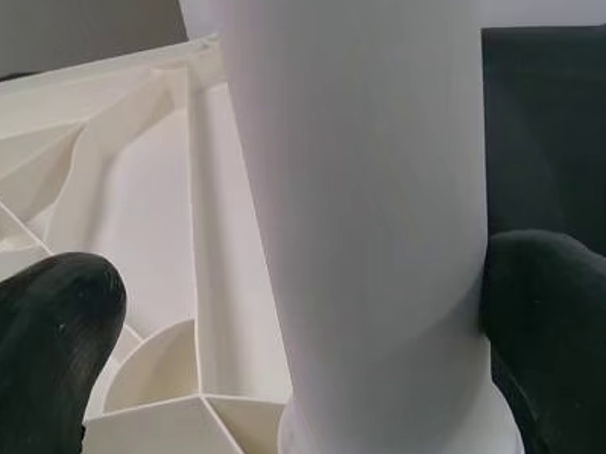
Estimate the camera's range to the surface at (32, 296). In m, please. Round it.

0.08 meters.

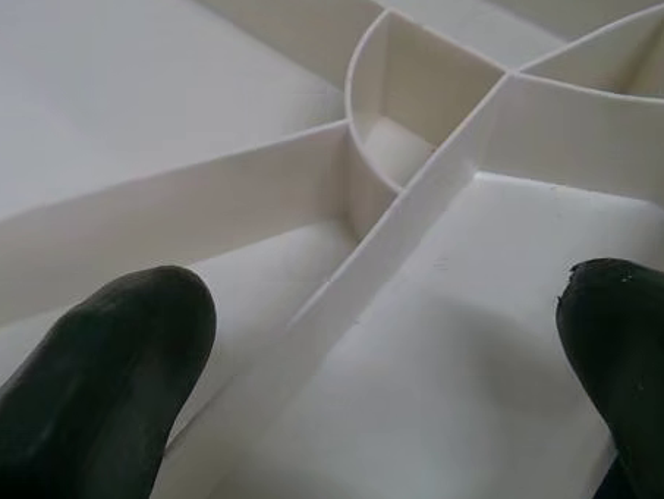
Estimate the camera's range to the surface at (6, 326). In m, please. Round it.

0.14 meters.

